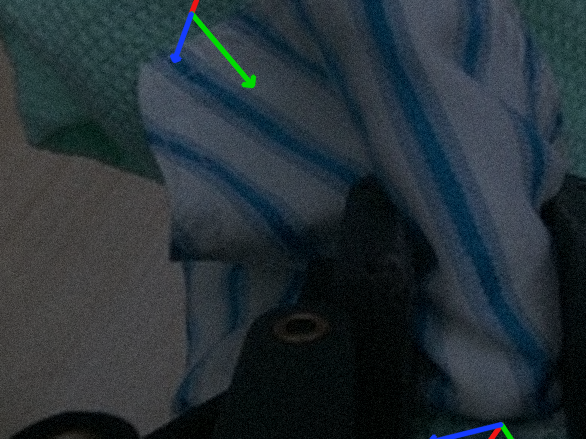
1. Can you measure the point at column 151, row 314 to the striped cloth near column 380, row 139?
About 216 millimetres apart.
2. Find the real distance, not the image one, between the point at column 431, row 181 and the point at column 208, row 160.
35 millimetres or so.
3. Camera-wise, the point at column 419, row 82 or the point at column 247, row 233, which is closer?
Going with the point at column 419, row 82.
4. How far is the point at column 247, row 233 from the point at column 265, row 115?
~18 millimetres
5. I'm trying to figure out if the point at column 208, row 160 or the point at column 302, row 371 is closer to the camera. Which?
The point at column 302, row 371, I think.
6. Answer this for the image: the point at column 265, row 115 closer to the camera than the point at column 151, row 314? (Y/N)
Y.
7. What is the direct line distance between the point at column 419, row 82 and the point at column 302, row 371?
~39 millimetres
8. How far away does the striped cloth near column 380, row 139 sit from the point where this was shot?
Estimated at 86 millimetres.
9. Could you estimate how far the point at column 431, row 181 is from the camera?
About 83 millimetres from the camera.
